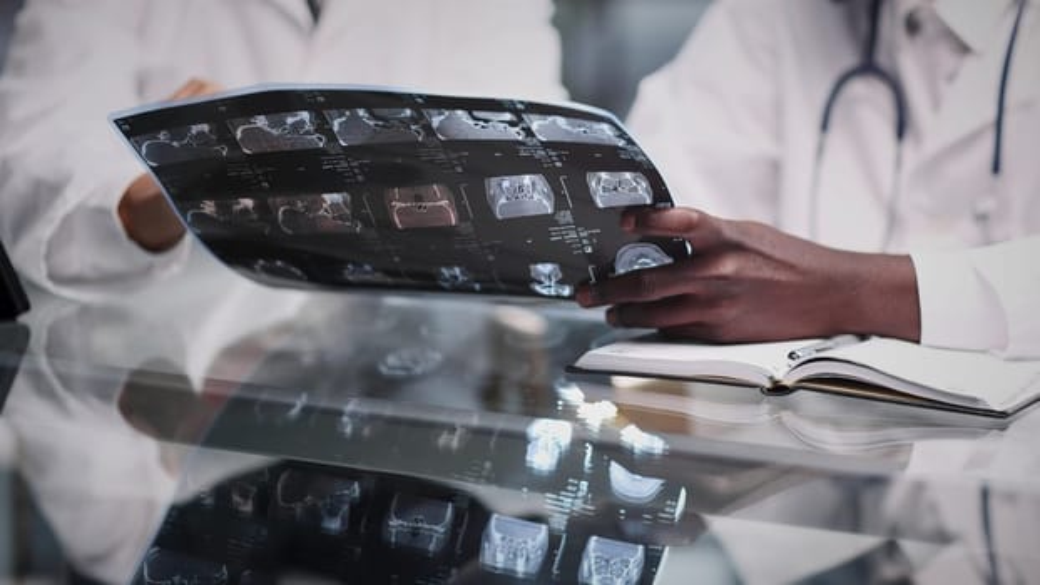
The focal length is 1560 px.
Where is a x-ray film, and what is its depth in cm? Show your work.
Location: (403, 191)
Edge pixels: (137, 156), (684, 246)
Span in pixels = √((684 − 137)² + (246 − 156)²) = 554 px
True span ≈ 36.0 cm
Depth = focal length × true span ÷ span in pixels = 1560 × 36.0 ÷ 554 = 101.4 cm
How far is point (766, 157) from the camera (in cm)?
140.2
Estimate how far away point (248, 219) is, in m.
1.08
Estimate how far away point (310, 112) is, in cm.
97.1
